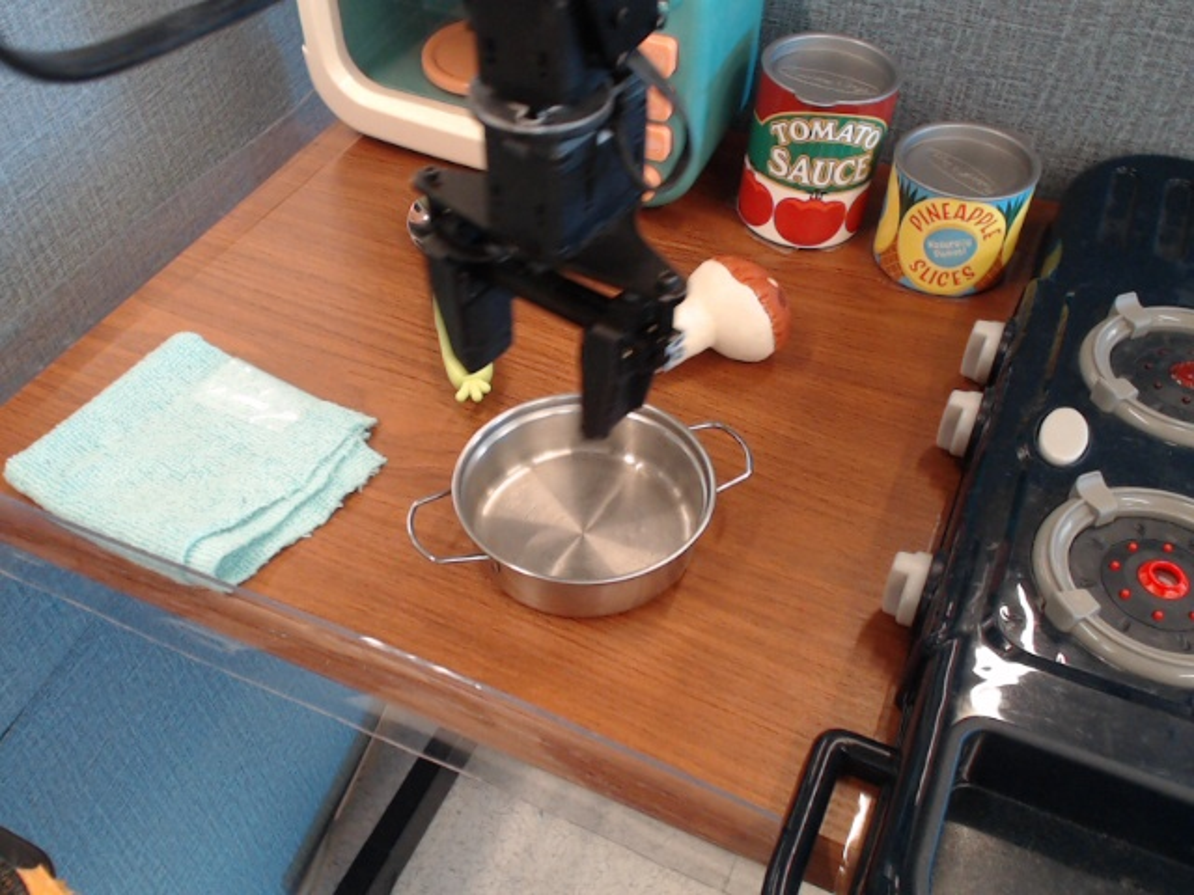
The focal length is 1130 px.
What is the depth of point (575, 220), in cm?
32.9
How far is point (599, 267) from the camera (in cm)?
32.7
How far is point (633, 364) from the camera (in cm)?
34.4
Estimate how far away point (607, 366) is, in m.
0.339
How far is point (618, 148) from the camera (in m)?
0.330
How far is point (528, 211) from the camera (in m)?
0.326
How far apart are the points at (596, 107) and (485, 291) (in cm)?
9.6
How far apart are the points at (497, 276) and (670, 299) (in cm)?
7.0
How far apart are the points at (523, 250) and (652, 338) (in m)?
0.046
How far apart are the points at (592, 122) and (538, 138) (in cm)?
1.6
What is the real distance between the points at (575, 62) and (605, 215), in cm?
5.6
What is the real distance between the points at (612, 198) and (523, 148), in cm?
3.8
